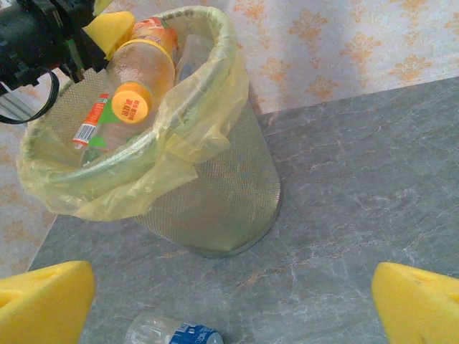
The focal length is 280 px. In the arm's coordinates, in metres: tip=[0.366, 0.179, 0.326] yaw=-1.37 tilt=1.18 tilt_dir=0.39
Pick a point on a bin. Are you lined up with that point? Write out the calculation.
Bin: at (215, 194)
Where the gripper would land, going straight down: below the image
Offset right in the image ≈ -0.086 m
Offset up in the image ≈ 0.145 m
Image right, in the arm's axes = (cos(yaw), sin(yaw)) = (cos(-1.37), sin(-1.37)) = (0.199, -0.980)
Image up, in the arm's axes = (-sin(yaw), cos(yaw)) = (0.980, 0.199)
Move = offset right * image right + offset up * image up = -0.086 * (0.199, -0.980) + 0.145 * (0.980, 0.199) = (0.125, 0.113) m
New position = tip + move = (0.366, 0.179) + (0.125, 0.113) = (0.491, 0.292) m
Length of the move = sqrt(0.125^2 + 0.113^2) = 0.169 m
Lined up (within 0.02 m)? 0.169 >= 0.02, so no
